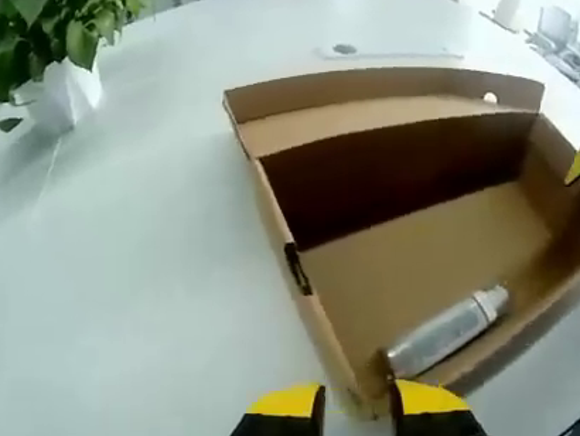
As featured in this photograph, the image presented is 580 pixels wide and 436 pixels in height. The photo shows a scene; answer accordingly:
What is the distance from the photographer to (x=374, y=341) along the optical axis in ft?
0.626

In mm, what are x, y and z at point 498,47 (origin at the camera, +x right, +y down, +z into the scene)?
(499, -474, 545)

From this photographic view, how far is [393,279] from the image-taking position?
21.7 centimetres

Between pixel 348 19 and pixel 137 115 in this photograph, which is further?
pixel 348 19

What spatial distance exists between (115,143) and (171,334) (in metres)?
0.271

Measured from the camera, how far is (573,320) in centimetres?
17.6

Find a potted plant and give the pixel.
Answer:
(51,21)

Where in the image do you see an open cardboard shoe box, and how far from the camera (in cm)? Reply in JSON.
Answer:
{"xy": [433, 248], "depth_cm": 23.0}

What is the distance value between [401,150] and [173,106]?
311 millimetres

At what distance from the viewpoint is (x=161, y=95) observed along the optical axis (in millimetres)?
393

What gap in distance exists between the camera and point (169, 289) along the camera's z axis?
8.95 inches

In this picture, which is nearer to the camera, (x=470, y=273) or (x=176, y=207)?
(x=470, y=273)

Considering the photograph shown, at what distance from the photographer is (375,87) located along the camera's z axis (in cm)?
32.6

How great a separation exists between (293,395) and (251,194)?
0.205 meters

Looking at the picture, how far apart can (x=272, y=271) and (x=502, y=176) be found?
271 mm

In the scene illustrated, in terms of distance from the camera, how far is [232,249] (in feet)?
0.800

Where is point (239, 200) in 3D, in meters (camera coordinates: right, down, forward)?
(-0.046, -0.017, 0.272)

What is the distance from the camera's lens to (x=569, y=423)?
0.400ft

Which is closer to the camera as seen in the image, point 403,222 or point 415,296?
point 415,296
